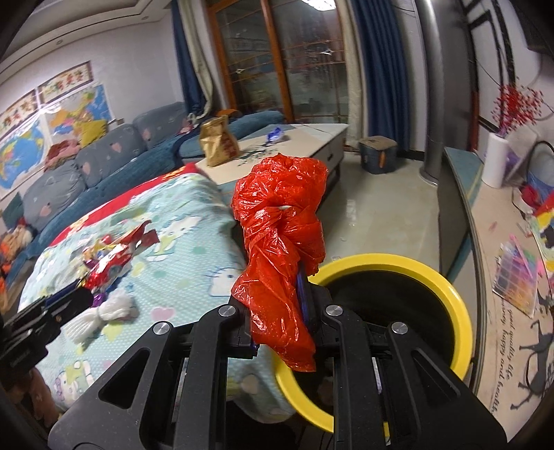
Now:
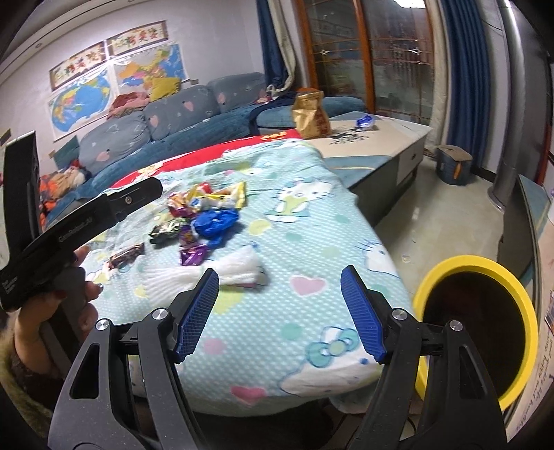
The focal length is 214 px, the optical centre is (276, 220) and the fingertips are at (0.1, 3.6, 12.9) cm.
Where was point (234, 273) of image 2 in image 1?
[113, 310]
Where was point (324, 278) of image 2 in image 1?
[173, 307]
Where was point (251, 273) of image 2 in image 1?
[121, 309]
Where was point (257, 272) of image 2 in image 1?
[127, 307]
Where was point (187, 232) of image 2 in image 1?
[92, 281]
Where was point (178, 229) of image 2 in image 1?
[88, 279]
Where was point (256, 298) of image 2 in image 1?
[130, 327]
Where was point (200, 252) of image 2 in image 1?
[100, 296]
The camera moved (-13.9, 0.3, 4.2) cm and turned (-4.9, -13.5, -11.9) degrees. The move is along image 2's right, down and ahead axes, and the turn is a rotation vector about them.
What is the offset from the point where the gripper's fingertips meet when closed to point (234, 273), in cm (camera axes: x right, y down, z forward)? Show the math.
Same point in image 1: (113, 310)
Lens distortion: too large to triangulate
Estimated depth ≈ 21.8 cm
Right of the camera ≈ -4.4 cm
Down from the camera ≈ 5.5 cm
From the fingertips = (right, down, depth) − fingertips = (-4.4, 5.5, 21.8) − (0.1, 3.6, 12.9) = (-4.5, 1.9, 8.9) cm
Is that point where the fingertips would close? no
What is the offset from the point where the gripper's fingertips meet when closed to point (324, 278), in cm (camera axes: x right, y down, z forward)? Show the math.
Same point in image 1: (173, 307)
Lens distortion: too large to triangulate
Estimated depth ≈ 21.7 cm
Right of the camera ≈ 5.0 cm
Down from the camera ≈ 6.2 cm
From the fingertips = (right, down, depth) − fingertips = (5.0, 6.2, 21.7) − (0.1, 3.6, 12.9) = (4.9, 2.6, 8.8) cm
Is that point where the fingertips would close? no
